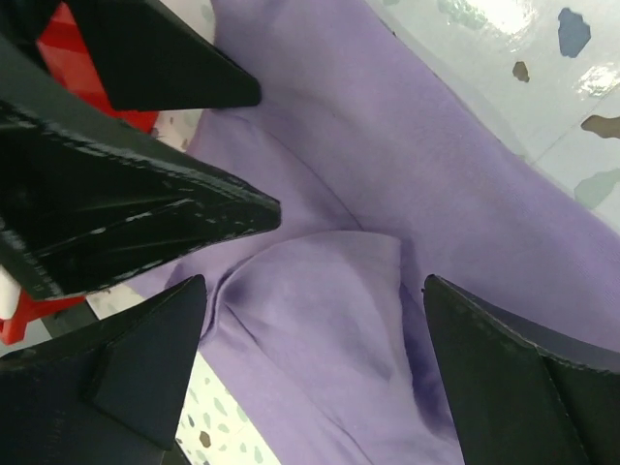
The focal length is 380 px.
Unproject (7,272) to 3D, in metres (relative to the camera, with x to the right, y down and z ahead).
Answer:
(-0.092, 0.010, 0.112)

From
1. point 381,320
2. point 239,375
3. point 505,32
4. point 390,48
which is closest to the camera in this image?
point 505,32

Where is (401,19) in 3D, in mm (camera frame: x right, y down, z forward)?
(35, -91, 157)

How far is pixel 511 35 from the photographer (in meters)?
0.137

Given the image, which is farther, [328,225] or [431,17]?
[328,225]

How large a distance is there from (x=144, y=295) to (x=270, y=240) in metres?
0.151

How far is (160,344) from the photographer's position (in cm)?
10.4

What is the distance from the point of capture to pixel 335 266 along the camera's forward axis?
0.193 metres

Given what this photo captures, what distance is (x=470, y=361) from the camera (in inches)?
4.05

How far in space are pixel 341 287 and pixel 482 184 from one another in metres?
0.084

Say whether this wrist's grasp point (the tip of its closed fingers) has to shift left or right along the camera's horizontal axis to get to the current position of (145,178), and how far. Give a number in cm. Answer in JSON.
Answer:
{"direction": "left", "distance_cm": 5.0}

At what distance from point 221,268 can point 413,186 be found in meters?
0.137

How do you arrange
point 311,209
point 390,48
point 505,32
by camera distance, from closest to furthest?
point 505,32 < point 390,48 < point 311,209

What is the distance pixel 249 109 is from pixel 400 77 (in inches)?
3.59

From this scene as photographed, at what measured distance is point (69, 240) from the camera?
0.377 feet

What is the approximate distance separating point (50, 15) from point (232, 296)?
0.160m

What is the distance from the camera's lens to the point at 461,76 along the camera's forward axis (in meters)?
0.149

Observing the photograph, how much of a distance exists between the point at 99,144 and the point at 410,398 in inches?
6.49

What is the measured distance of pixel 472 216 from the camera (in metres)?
0.159

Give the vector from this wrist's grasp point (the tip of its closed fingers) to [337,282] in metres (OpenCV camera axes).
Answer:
(0.012, 0.005, 0.047)

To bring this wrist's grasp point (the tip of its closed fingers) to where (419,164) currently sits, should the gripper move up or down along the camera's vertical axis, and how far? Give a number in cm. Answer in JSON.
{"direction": "up", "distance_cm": 5.0}

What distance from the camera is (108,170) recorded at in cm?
10.7

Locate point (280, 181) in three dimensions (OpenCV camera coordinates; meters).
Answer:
(-0.021, -0.032, 0.213)

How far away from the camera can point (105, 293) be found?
14.96 inches

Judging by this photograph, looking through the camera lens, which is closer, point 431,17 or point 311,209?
point 431,17

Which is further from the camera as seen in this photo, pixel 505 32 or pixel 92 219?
pixel 505 32

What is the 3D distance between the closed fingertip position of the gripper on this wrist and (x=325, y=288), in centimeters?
5.5
